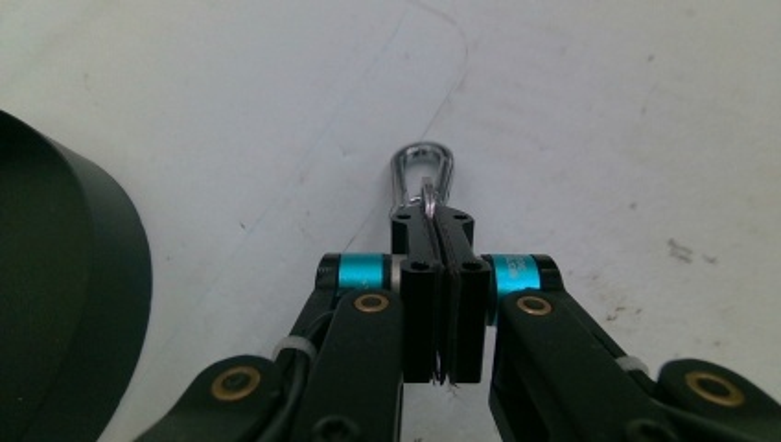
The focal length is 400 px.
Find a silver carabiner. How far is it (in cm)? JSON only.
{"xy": [424, 151], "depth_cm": 15.7}
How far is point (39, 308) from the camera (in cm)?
14.4
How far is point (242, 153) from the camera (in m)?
0.16
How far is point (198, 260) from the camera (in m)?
0.15
